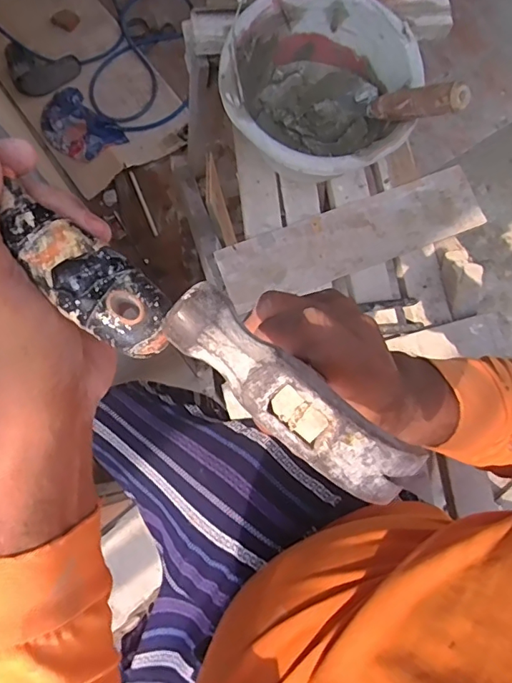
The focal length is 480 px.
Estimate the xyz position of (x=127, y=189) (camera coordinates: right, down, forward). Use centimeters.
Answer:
(-61.0, -73.0, 225.1)

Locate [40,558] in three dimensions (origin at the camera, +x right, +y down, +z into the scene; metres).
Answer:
(-0.095, 0.094, 0.224)

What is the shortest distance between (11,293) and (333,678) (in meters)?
0.272

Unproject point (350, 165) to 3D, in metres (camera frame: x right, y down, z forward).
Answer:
(0.114, -0.212, 0.557)

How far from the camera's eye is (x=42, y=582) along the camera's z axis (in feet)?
0.738

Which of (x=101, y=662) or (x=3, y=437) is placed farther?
(x=101, y=662)

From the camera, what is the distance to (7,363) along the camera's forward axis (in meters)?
0.187

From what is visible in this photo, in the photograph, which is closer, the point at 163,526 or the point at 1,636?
the point at 1,636

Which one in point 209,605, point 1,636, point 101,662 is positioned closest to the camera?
point 1,636

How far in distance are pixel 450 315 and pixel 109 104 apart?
2250 millimetres

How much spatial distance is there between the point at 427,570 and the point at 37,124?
105.15 inches

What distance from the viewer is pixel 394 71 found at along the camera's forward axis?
59.6 centimetres

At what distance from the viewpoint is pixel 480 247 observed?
2.295 meters

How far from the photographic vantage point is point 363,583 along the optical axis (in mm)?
365

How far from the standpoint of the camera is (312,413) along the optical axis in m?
0.171

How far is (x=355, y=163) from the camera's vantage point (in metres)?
0.555

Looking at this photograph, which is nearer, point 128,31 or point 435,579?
point 435,579

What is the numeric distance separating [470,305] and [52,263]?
1.992 ft

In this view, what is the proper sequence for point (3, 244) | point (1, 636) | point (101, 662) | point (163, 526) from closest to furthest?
point (3, 244)
point (1, 636)
point (101, 662)
point (163, 526)

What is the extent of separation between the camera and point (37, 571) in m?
0.223

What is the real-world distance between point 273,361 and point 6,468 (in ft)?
0.406

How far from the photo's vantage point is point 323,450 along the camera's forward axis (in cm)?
17.1

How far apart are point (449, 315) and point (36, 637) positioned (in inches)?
24.24
